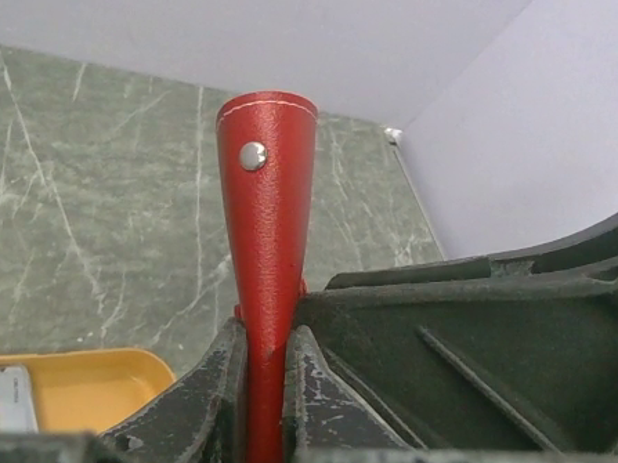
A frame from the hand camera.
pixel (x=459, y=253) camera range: 919 millimeters
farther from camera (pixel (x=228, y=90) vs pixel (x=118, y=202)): Pixel (x=228, y=90)
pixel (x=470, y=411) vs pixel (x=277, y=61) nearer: Pixel (x=470, y=411)
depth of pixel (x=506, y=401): 138 millimeters
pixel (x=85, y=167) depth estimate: 613 millimeters
